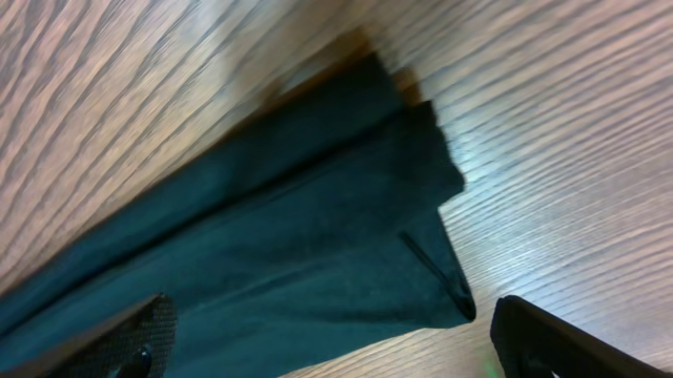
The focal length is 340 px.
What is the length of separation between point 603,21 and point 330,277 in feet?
0.63

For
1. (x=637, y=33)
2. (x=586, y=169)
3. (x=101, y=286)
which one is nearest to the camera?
(x=637, y=33)

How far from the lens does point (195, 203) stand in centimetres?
19.5

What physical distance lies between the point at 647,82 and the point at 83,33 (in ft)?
0.82

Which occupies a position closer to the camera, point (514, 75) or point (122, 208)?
point (514, 75)

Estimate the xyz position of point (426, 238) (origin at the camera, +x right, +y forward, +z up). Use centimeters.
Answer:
(5.6, 20.7, -3.1)

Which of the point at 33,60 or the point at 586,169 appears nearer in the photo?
the point at 33,60

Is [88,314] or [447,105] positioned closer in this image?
[447,105]

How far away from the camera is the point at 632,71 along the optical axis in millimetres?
150

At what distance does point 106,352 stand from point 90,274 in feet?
0.66

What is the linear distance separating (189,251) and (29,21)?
5.36 inches

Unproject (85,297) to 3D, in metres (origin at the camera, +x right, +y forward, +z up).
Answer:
(-0.173, 0.236, -0.077)

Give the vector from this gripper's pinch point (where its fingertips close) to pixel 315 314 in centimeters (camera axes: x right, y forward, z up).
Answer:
(-1.2, 15.0, -5.7)

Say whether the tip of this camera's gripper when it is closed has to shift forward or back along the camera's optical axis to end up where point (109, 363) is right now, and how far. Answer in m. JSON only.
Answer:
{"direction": "back", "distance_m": 0.026}

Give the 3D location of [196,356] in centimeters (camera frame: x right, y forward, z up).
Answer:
(-11.4, 28.0, -14.0)

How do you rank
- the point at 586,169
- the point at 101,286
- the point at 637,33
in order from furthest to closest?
the point at 101,286 → the point at 586,169 → the point at 637,33

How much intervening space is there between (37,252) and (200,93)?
17.2 centimetres

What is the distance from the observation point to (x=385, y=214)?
0.617 feet

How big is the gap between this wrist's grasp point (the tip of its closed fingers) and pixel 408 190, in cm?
9.7

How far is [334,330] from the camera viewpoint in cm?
25.2

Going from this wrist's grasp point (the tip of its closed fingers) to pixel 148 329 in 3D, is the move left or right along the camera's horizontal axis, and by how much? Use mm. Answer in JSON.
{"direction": "left", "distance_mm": 44}

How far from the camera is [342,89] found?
6.09 inches

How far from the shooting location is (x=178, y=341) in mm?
269

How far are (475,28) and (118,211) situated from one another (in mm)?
212

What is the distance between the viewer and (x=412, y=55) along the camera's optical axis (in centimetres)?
14.7

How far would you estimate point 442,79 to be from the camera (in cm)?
15.3

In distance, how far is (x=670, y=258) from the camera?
0.22 m
